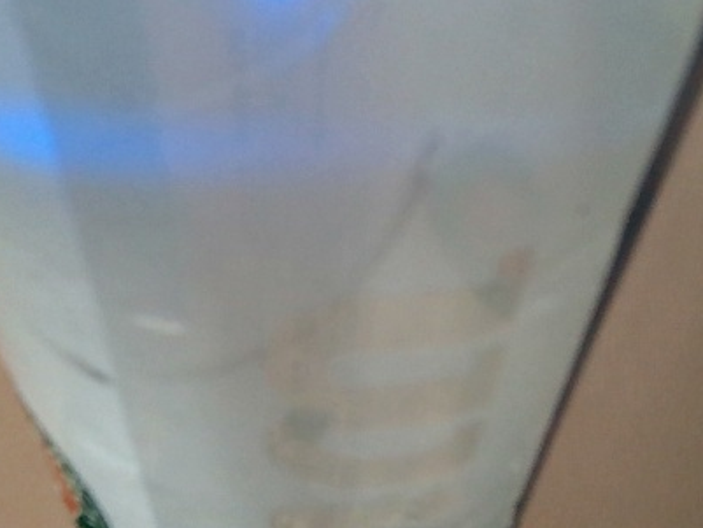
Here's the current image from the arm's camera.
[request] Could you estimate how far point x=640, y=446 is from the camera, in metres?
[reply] 0.236 m.
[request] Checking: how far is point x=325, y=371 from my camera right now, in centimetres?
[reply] 8.7 cm.
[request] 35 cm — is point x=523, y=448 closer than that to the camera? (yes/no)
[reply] Yes.
